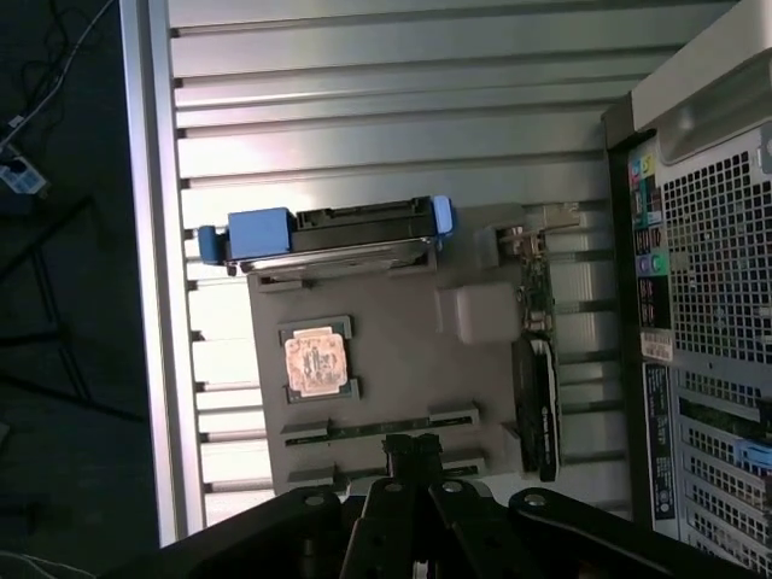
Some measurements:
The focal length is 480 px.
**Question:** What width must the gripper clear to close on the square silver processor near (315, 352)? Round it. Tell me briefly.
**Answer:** 4 centimetres

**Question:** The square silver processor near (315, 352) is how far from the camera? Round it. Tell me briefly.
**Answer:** Looks like 35 centimetres.

